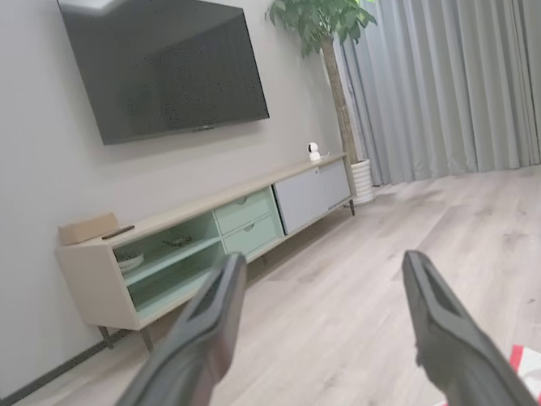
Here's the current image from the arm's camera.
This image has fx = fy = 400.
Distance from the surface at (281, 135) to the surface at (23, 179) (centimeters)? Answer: 175.0 centimeters or so.
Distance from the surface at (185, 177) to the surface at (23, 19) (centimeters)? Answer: 99.0 centimeters or so.
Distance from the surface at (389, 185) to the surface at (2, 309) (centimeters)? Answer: 333.5 centimeters or so.
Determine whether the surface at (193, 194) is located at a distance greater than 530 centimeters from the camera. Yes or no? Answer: no
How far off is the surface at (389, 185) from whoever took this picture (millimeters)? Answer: 3993 millimeters, roughly.
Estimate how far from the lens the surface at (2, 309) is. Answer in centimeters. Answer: 163.9 centimeters from the camera.
